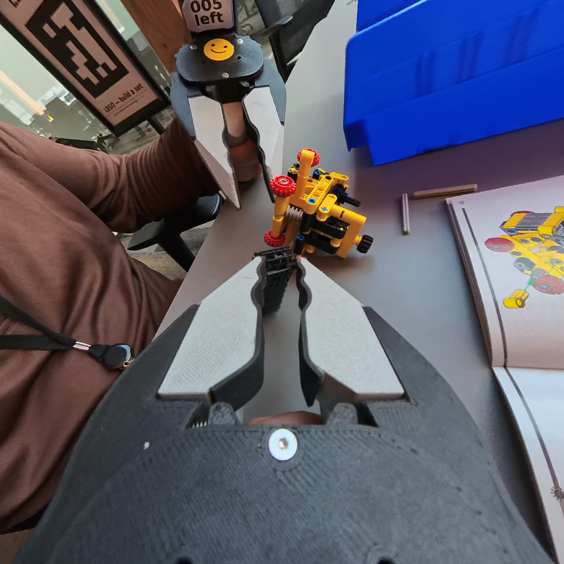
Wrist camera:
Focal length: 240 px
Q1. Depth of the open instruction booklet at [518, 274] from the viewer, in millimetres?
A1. 122 millimetres

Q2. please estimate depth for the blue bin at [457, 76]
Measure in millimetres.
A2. 155 millimetres

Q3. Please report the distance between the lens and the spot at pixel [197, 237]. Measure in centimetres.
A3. 171.5 centimetres

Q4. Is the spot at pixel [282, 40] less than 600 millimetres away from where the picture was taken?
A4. no

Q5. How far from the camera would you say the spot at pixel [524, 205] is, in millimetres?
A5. 144 millimetres

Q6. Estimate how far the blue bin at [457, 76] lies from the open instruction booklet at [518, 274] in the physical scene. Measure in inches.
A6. 5.3 inches

